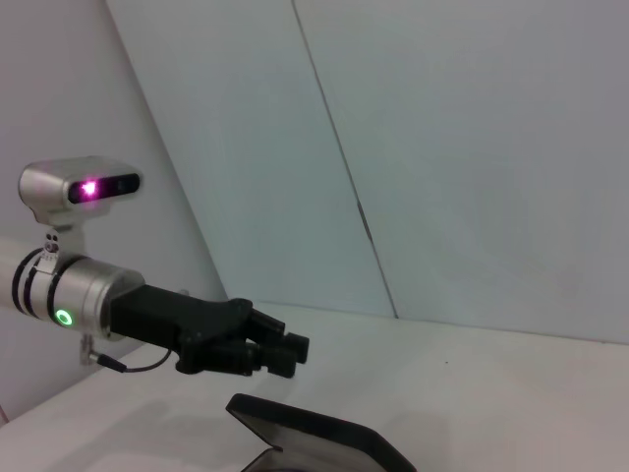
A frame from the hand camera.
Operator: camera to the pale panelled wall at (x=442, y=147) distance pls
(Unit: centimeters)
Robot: 64 centimeters.
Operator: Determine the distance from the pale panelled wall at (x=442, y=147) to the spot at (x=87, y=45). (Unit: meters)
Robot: 0.66 meters.
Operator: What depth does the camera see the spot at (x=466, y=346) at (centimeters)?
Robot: 68 centimeters.
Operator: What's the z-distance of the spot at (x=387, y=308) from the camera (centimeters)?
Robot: 81 centimeters.
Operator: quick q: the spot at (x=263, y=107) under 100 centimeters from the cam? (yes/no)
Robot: Yes.
